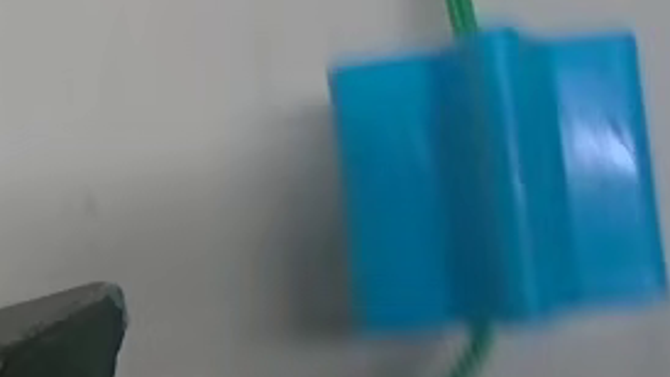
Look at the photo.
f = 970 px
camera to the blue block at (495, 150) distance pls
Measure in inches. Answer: 3.5 in.
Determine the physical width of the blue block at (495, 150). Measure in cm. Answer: 3.0 cm.
